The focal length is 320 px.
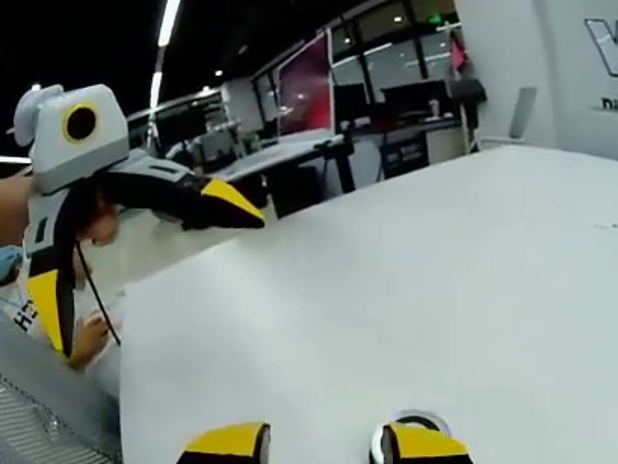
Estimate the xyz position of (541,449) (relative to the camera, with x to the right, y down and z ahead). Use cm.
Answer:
(12.4, 11.2, 10.6)

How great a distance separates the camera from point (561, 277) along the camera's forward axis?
0.773 feet

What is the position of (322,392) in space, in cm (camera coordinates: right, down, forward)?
(0.8, 10.6, 19.4)

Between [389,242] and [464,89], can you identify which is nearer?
[389,242]

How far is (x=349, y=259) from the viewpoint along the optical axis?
37.2cm

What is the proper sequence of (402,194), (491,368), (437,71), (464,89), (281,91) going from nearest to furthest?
(491,368) → (402,194) → (281,91) → (464,89) → (437,71)

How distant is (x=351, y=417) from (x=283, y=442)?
1.75 inches

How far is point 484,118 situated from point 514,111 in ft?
1.144

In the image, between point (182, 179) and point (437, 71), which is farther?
point (437, 71)

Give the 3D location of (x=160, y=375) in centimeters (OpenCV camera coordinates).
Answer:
(-13.5, 12.5, 24.4)

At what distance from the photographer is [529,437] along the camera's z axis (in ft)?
0.382

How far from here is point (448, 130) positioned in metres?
2.226

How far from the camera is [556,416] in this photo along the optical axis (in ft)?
0.394

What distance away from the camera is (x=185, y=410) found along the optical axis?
0.200 meters

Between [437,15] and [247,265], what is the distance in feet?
12.417

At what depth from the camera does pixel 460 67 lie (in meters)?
2.148

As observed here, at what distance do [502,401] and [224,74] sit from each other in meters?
5.770

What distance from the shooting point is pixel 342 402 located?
182mm

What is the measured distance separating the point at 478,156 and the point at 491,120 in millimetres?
1707

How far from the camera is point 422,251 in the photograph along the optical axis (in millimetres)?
348

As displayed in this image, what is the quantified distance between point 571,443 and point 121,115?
357mm

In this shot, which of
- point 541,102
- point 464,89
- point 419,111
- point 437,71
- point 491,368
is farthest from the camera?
point 437,71

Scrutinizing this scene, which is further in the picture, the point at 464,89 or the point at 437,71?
the point at 437,71
